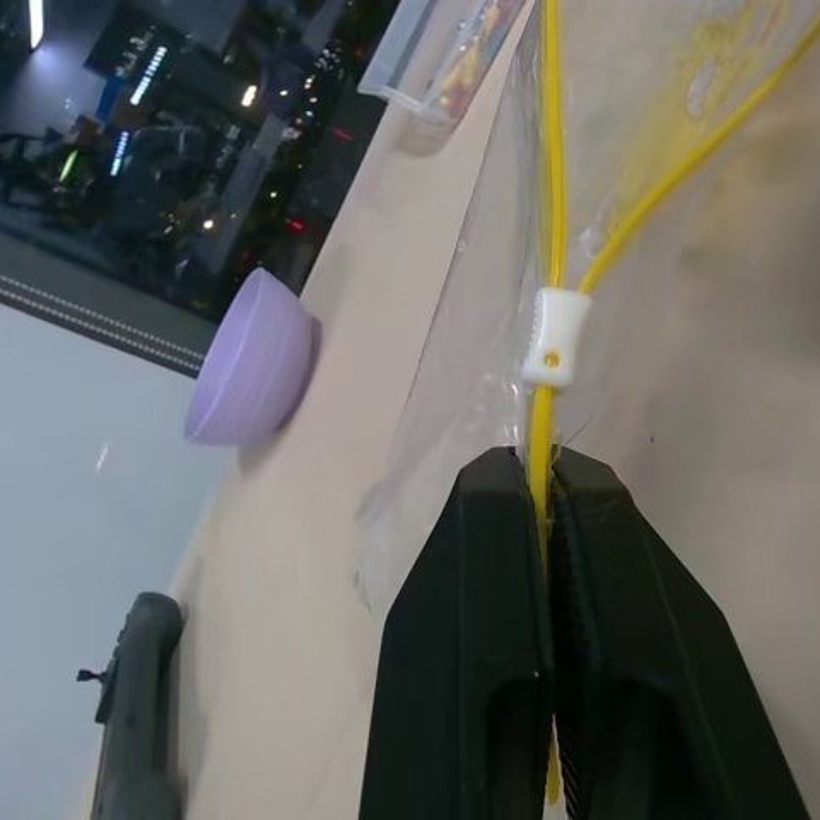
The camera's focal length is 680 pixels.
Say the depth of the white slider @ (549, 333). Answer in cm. 8.3 cm.
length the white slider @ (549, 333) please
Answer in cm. 1.2 cm.
